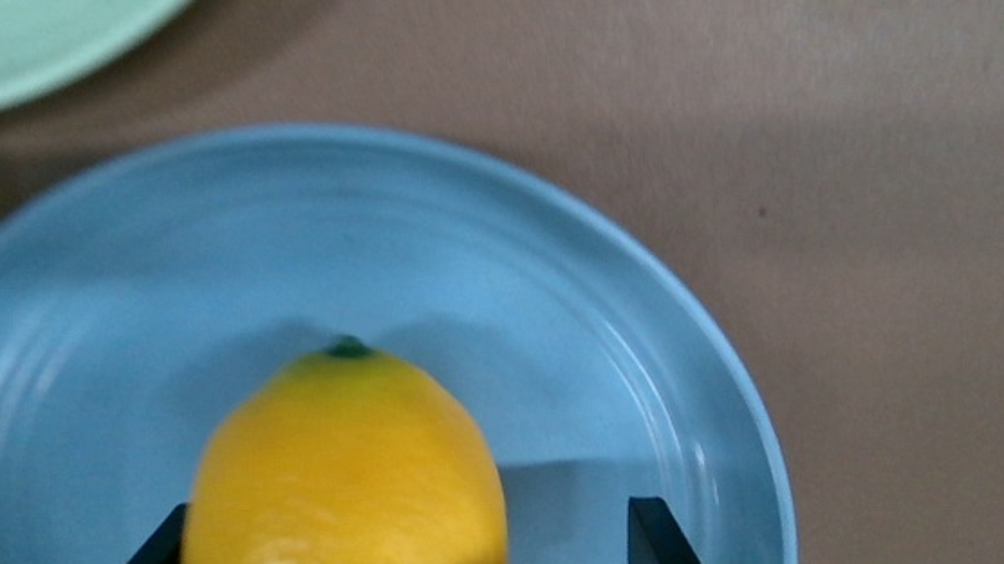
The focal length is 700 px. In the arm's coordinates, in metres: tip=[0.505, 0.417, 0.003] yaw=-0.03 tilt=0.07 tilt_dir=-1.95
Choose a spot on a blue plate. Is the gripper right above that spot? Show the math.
Blue plate: pixel (519, 273)
Going straight down, the gripper lands at: (426, 489)
Error right in the image ≈ 0.022 m
Error up in the image ≈ 0.056 m
Image right, in the arm's axes = (cos(yaw), sin(yaw)) = (cos(-0.03), sin(-0.03)) = (1.000, -0.030)
Image up, in the arm's axes = (-sin(yaw), cos(yaw)) = (0.030, 1.000)
Move = error right × image right + error up × image up = 0.022 × (1.000, -0.030) + 0.056 × (0.030, 1.000) = (0.024, 0.055) m
Goal = tip + move = (0.505, 0.417) + (0.024, 0.055) = (0.529, 0.472) m
Length of the move = √(0.024² + 0.055²) = 0.060 m
Lined up (within 0.02 m)? 0.060 ≥ 0.02, so no
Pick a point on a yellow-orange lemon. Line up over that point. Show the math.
Yellow-orange lemon: pixel (347, 526)
Going straight down, the gripper lands at: (426, 489)
Error right in the image ≈ -0.008 m
Error up in the image ≈ 0.026 m, after correcting for the viewing angle (in raw pixels, the point is below the landing spot)
Image right, in the arm's axes = (cos(yaw), sin(yaw)) = (cos(-0.03), sin(-0.03)) = (1.000, -0.030)
Image up, in the arm's axes = (-sin(yaw), cos(yaw)) = (0.030, 1.000)
Move = error right × image right + error up × image up = -0.008 × (1.000, -0.030) + 0.026 × (0.030, 1.000) = (-0.007, 0.026) m
Goal = tip + move = (0.505, 0.417) + (-0.007, 0.026) = (0.498, 0.443) m
Length of the move = √((-0.007)² + 0.026²) = 0.027 m
Already lined up (within 0.02 m)? 0.027 ≥ 0.02, so no
